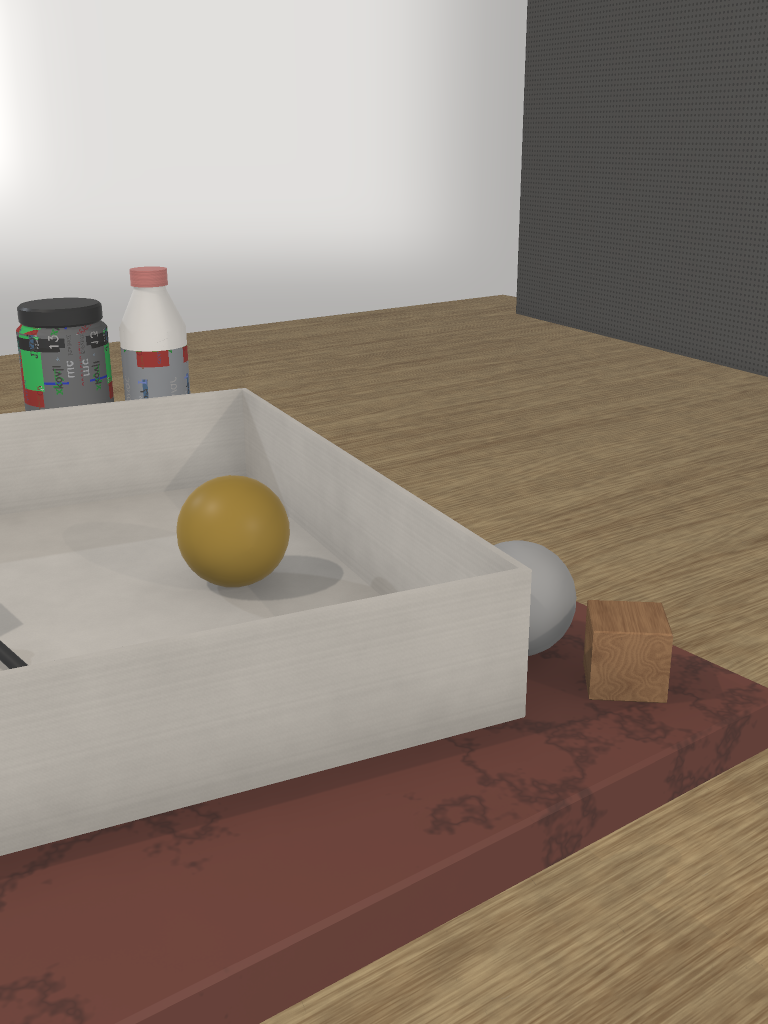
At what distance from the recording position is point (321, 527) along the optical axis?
2.310ft

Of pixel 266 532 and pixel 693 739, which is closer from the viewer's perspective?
pixel 693 739

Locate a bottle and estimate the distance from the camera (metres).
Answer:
[153, 339], 0.867 metres

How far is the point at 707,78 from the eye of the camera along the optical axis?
179.88 inches

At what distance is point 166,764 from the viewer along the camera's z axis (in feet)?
1.411

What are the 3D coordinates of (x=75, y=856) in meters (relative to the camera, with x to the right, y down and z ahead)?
(-0.118, 0.131, 0.410)

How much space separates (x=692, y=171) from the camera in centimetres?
473.1

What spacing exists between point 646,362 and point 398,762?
15.023ft

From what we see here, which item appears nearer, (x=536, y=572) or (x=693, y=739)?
(x=693, y=739)

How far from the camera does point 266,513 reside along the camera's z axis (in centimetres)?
61.6

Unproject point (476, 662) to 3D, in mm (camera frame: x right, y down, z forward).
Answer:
(42, 68, 483)

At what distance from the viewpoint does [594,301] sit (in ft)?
17.958

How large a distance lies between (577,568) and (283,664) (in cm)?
219.5

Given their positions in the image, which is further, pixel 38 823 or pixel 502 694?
pixel 502 694

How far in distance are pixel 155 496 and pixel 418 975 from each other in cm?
82.5

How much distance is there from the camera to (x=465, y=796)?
1.463ft

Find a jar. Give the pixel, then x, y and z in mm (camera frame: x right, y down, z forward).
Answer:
(63,353), at (-256, -127, 860)

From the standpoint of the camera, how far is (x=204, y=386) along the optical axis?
4415 mm

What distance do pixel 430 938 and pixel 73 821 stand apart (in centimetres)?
108.8
